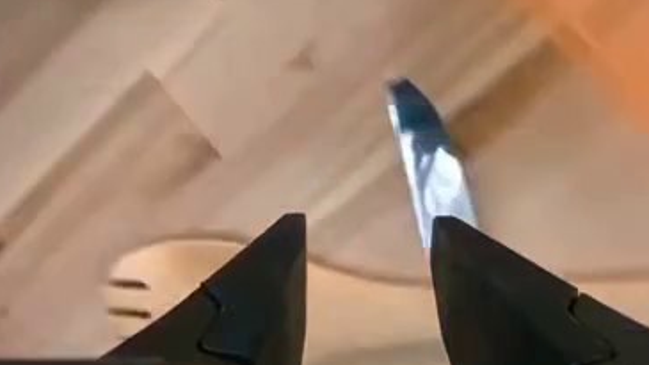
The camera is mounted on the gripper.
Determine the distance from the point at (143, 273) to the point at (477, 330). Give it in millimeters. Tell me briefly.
Looks like 189 mm.
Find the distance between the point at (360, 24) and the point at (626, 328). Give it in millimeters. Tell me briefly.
Somewhere around 161 mm.
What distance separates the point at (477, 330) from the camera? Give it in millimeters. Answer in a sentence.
That's 81 mm.
